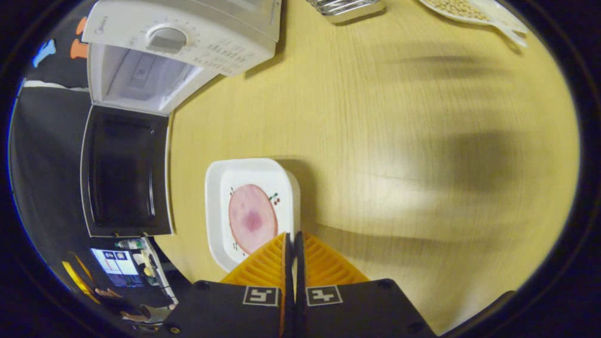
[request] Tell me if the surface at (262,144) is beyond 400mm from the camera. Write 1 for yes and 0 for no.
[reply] 0
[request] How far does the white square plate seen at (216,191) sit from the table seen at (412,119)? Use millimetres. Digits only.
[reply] 234
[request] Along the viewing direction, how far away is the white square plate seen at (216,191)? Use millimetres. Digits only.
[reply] 231
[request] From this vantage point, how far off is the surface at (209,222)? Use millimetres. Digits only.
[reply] 225
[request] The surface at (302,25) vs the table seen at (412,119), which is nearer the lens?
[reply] table seen at (412,119)
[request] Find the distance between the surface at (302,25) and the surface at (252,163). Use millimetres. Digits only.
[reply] 198
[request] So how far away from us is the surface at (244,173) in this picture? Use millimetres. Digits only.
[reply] 204
